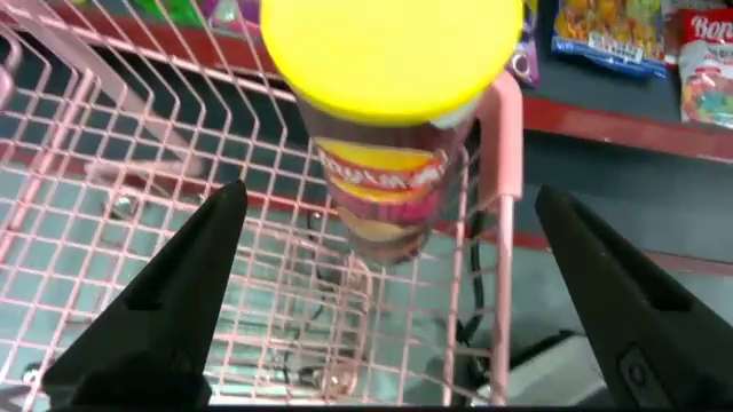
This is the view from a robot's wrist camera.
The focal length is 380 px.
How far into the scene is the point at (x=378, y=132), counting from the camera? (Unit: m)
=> 0.108
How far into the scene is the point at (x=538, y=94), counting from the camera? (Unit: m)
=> 0.469
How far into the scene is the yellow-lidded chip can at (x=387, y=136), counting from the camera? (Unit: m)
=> 0.110
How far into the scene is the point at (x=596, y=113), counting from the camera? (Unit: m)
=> 0.481
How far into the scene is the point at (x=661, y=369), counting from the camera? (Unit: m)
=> 0.075
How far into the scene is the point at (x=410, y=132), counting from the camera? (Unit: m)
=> 0.109
